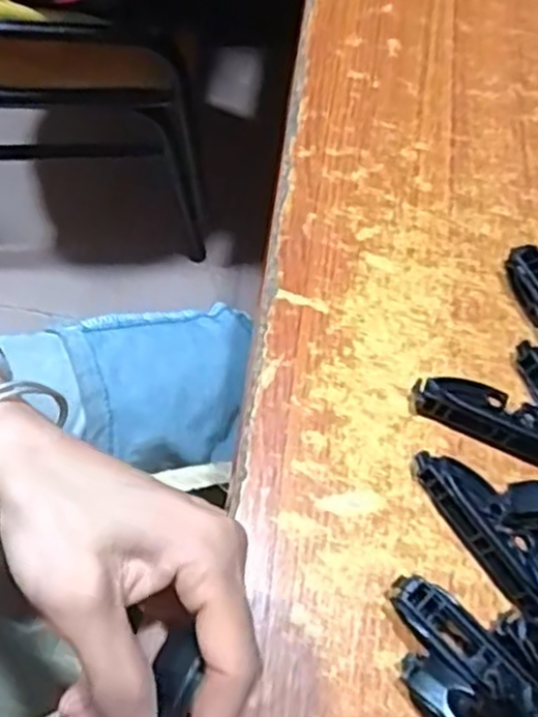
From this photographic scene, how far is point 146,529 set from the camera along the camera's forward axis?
0.700 feet

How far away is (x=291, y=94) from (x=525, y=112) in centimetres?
13.0

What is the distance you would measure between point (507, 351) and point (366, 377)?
70mm

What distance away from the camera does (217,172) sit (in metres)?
1.18

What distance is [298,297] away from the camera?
37.1 centimetres

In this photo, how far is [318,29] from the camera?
455mm

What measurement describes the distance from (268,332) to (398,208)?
0.10m

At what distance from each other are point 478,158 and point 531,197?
3.4cm

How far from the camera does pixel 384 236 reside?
0.40 metres

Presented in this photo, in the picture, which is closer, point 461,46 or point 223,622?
point 223,622

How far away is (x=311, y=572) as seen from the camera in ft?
1.03

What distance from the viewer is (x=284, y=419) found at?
34.1 centimetres

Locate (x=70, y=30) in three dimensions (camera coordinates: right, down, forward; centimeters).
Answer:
(-19.5, -32.0, 69.5)

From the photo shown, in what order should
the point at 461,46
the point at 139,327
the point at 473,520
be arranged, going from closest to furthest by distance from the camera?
the point at 473,520
the point at 461,46
the point at 139,327

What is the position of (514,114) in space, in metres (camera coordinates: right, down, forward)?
(0.133, -0.136, 0.446)

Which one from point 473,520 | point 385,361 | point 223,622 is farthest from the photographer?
point 385,361

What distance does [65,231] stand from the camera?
3.460 ft

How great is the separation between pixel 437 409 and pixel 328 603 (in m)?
0.10

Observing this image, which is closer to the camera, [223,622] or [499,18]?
[223,622]

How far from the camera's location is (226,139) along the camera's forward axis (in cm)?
118.6

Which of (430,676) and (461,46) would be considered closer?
(430,676)

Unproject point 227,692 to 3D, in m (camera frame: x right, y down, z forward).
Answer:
(-0.013, 0.097, 0.208)

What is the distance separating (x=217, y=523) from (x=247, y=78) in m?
1.09
